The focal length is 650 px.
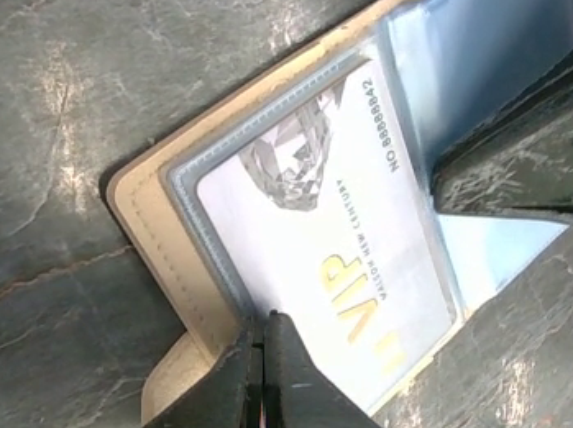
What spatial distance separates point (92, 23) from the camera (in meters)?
0.118

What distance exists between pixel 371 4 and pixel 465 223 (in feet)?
0.230

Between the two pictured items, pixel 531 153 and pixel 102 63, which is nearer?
pixel 102 63

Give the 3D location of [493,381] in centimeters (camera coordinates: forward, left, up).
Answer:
(22.9, -7.4, -6.0)

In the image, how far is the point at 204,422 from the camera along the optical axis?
8.5 centimetres

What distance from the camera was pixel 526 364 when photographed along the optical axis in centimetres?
24.0

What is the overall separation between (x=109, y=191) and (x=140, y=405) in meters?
0.051

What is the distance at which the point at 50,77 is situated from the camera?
116mm

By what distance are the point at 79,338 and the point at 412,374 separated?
10.3 centimetres

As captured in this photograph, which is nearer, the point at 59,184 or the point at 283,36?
the point at 59,184

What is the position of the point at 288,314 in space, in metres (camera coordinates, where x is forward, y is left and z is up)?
(0.156, 0.000, -0.024)

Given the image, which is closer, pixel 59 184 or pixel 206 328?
pixel 59 184

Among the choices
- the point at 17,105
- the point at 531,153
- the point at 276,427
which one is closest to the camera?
the point at 276,427

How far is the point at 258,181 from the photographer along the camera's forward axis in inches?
5.66

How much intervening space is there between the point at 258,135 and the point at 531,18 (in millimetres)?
99

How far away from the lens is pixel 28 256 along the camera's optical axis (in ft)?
0.395

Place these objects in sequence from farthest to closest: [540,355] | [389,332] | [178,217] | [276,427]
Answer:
[540,355] > [389,332] > [178,217] > [276,427]

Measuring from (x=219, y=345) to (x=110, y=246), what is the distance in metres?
0.036

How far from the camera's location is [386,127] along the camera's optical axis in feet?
0.537

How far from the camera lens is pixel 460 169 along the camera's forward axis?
0.532 ft

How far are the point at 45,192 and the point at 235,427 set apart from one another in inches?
2.44

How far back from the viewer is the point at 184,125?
13.3 cm

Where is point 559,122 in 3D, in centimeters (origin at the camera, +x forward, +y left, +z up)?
(14.9, -6.2, 2.1)
